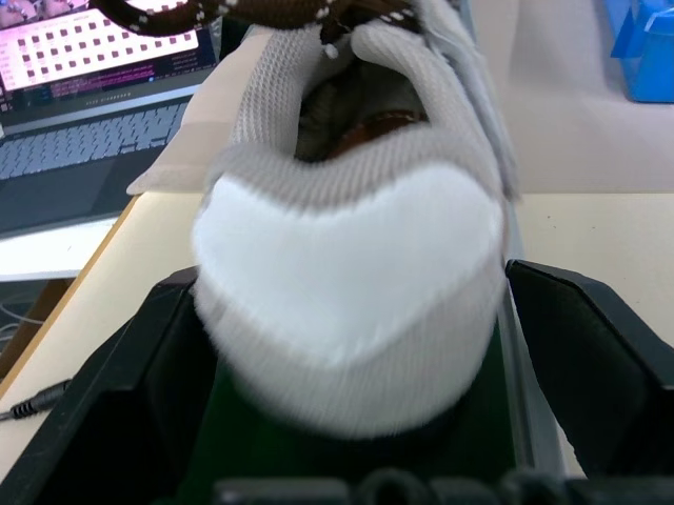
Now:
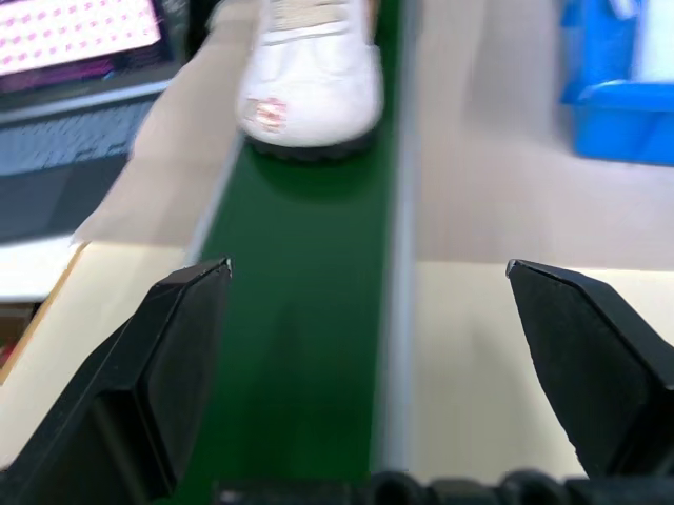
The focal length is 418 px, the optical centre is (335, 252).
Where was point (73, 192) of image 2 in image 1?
[117, 178]
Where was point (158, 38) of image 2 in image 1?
[197, 44]
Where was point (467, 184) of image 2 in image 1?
[524, 130]
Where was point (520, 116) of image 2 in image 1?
[569, 74]
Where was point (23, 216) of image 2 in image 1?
[68, 201]
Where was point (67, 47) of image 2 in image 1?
[113, 55]
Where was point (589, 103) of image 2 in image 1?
[650, 35]
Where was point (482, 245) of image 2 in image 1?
[551, 177]
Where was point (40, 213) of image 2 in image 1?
[85, 197]
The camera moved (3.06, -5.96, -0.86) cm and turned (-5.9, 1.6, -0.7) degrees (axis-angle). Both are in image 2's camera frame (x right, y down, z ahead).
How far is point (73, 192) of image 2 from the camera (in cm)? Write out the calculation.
Same point in image 1: (117, 178)
Lens distortion: small
With the camera's turn undone = (117, 178) rotated by (5.9, -1.6, 0.7) degrees = (98, 128)
Disparity in y = 128 - 192 = -64 px
Pixels from centre = 128 - 252 = -124 px
Depth = (focal length · move down - pixels from centre · move ahead) / disparity = (418 · (-5.96) - (-124) · (-0.86)) / (-64) = (-2491.28 - 106.64) / (-64) = -2597.92 / (-64) = 40.6 cm
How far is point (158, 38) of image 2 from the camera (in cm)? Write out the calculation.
Same point in image 1: (197, 44)
Lens distortion: small
With the camera's turn undone = (197, 44) rotated by (5.9, -1.6, 0.7) degrees = (178, -17)
Disparity in y = -17 - 38 = -55 px
Pixels from centre = -17 - 252 = -269 px
Depth = (focal length · move down - pixels from centre · move ahead) / disparity = (418 · (-5.96) - (-269) · (-0.86)) / (-55) = (-2491.28 - 231.34) / (-55) = -2722.62 / (-55) = 49.5 cm
